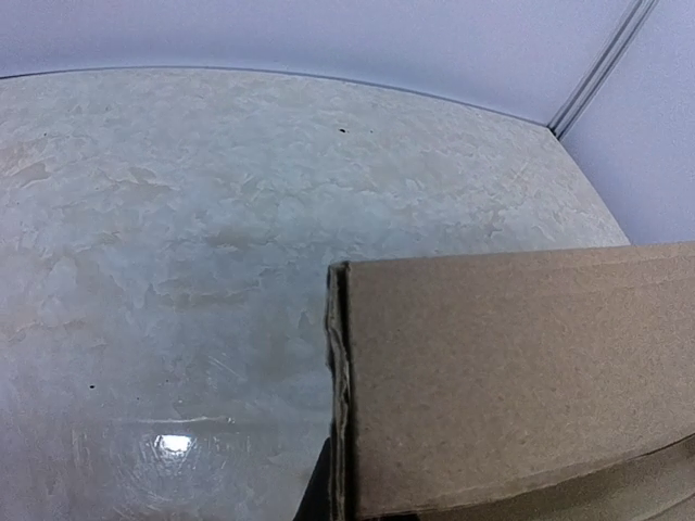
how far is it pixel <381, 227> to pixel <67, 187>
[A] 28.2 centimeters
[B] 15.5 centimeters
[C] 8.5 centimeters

[A] 28.2 centimeters

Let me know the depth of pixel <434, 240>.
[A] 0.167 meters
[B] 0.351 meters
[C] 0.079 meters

[B] 0.351 meters

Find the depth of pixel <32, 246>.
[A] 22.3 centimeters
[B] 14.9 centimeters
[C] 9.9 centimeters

[A] 22.3 centimeters

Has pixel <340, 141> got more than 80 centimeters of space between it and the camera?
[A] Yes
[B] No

[B] No

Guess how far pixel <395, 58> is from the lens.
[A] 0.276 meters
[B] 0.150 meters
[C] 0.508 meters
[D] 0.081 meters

[C] 0.508 meters

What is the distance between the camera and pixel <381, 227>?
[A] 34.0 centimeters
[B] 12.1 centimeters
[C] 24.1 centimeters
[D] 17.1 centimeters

[A] 34.0 centimeters

